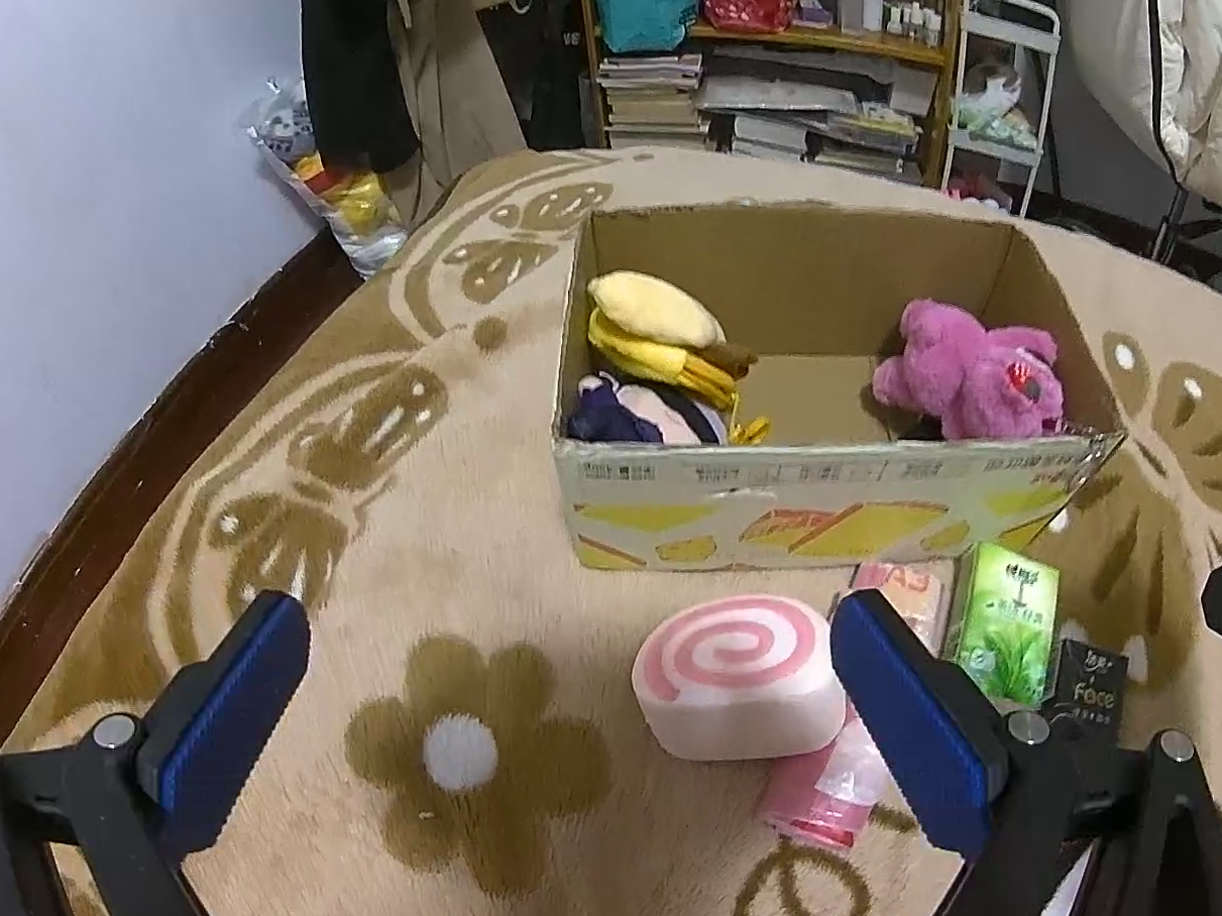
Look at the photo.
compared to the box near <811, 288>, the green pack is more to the right in this shot.
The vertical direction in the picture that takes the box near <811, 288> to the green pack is down.
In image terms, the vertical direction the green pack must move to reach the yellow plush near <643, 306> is up.
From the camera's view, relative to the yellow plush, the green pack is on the right.
